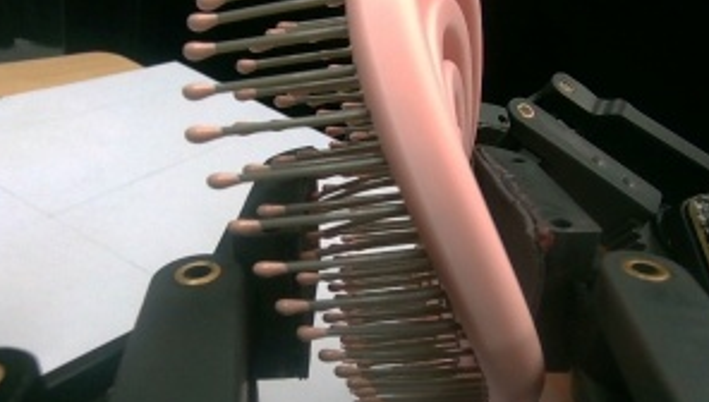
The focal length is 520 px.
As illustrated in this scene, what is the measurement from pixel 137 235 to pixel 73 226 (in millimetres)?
37

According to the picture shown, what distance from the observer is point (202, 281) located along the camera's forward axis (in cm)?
7.3

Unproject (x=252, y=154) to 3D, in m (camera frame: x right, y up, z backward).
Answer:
(-0.089, 0.041, -0.461)

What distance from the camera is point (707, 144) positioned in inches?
37.01

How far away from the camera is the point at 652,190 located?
0.142 metres

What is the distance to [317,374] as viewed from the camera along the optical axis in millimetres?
275

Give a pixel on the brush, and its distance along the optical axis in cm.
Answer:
[434, 118], 6.3 cm

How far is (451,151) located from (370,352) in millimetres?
37

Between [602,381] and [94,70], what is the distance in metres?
0.589

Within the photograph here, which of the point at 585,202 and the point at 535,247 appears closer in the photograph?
the point at 535,247

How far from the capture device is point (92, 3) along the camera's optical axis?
132.3 centimetres

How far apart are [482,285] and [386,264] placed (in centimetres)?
1.7

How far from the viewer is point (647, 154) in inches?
5.97

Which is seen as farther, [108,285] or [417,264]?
[108,285]

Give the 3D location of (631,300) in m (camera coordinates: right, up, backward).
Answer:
(0.035, -0.012, -0.063)

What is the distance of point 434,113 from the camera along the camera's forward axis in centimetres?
6.3

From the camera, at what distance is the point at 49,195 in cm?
33.9
